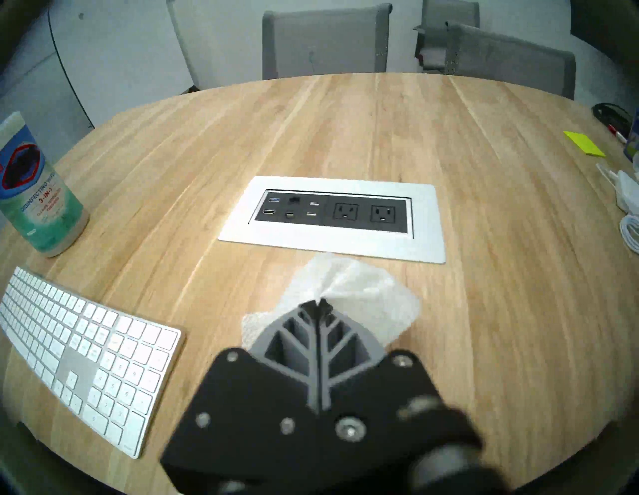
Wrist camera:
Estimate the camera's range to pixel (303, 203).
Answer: 300 millimeters
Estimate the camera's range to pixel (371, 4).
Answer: 1562 millimeters
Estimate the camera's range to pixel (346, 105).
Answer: 479 millimeters
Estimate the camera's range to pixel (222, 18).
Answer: 1806 millimeters
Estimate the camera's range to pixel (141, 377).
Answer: 177 millimeters
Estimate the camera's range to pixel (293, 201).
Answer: 304 millimeters
